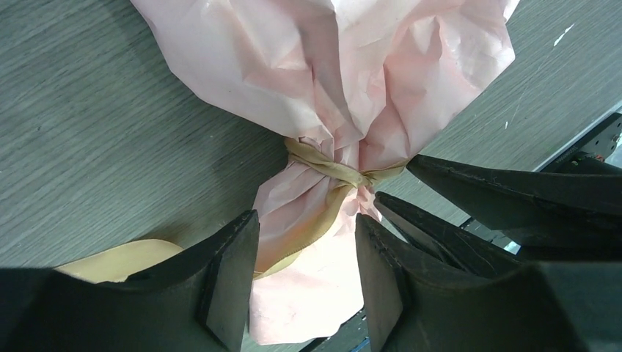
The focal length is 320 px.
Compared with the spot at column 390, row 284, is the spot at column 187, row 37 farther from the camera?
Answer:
yes
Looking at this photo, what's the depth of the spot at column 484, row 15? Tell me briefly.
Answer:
14.3 cm, roughly.
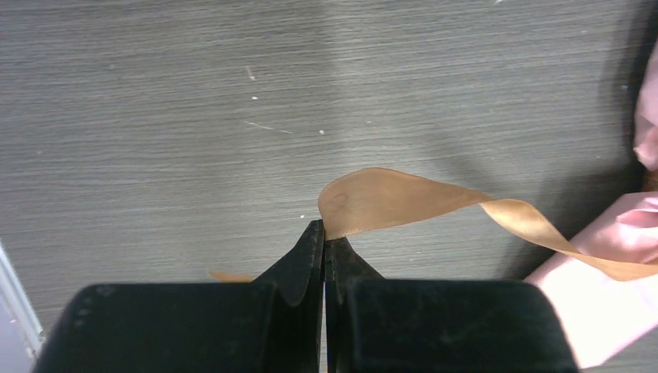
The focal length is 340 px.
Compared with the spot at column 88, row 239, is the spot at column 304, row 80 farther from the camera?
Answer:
no
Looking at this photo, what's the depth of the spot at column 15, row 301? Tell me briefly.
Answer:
32.0 cm, roughly.
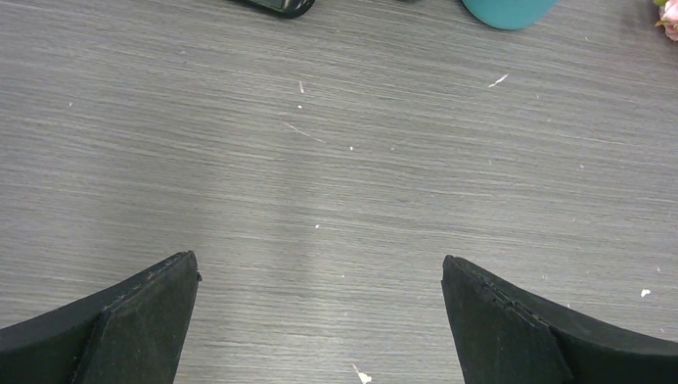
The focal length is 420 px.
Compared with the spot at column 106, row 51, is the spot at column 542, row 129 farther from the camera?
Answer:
yes
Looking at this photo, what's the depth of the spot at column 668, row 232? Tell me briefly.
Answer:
41.7 cm, roughly.
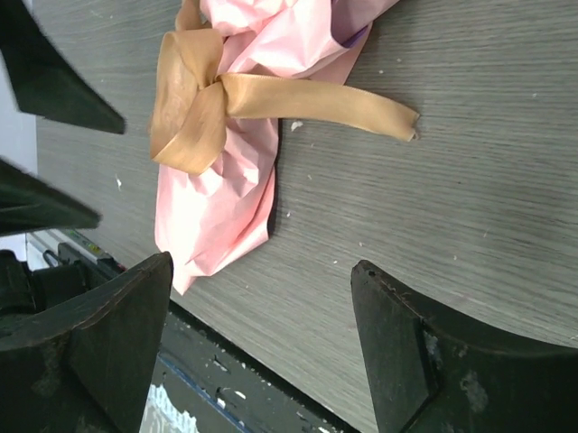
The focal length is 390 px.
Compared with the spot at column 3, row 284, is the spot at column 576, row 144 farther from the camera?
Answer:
no
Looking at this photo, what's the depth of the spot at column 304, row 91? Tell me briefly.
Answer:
20.8 cm, roughly.
